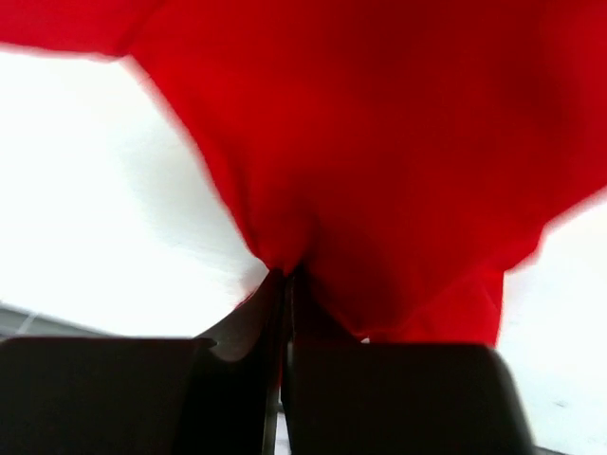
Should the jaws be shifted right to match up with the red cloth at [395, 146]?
yes
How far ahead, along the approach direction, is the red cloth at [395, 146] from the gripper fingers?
about 0.007 meters
